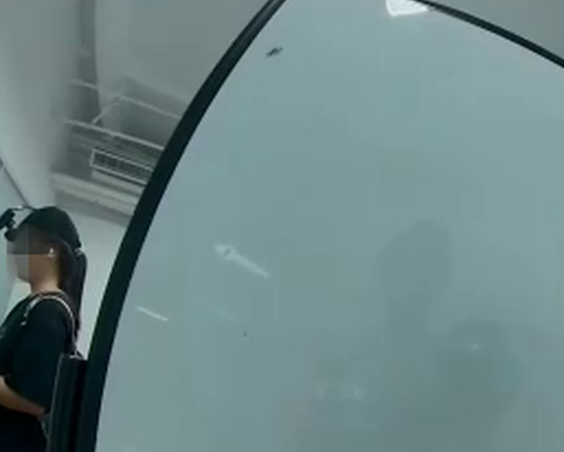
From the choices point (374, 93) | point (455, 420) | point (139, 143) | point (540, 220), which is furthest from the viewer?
point (139, 143)

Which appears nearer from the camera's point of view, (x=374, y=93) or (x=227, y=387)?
(x=227, y=387)

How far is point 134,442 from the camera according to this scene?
9.04 inches

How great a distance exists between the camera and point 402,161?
1.072 feet

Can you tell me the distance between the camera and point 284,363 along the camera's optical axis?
244 millimetres

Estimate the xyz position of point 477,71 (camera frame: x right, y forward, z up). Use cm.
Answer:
(22.6, 39.9, 22.0)

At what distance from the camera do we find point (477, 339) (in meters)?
0.234

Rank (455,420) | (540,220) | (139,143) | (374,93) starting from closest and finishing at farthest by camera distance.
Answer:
(455,420), (540,220), (374,93), (139,143)

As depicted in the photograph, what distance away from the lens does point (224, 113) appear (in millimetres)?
370

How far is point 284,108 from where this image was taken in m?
0.367

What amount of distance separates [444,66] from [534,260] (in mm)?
271

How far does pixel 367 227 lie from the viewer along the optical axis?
11.57 inches

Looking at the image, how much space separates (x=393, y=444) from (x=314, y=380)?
0.080 meters

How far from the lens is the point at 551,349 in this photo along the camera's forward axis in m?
0.219

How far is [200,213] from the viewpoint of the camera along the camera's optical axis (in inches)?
12.40

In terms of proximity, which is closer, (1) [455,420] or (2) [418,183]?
(1) [455,420]

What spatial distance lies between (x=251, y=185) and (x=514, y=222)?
25.5 centimetres

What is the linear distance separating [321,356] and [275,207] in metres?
0.136

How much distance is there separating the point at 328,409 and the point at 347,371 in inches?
1.30

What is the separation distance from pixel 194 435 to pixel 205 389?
3.6 centimetres

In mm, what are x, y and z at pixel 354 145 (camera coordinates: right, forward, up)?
(66, 338, 80)

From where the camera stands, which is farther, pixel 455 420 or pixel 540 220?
pixel 540 220

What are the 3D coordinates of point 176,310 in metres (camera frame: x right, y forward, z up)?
(-0.086, 0.275, -0.062)
